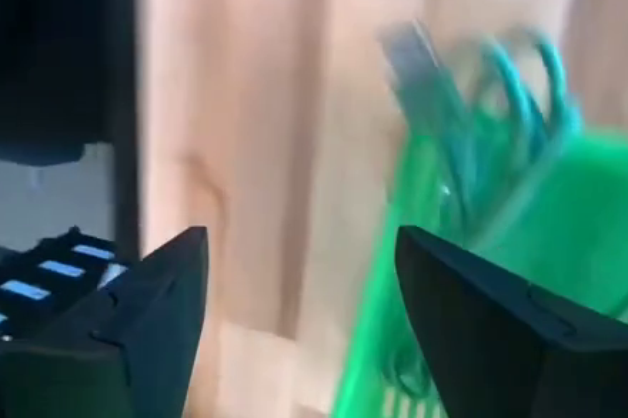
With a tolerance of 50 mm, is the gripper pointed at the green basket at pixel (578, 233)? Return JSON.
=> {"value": false}
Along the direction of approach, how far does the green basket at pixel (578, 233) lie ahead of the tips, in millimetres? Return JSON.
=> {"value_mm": 58}
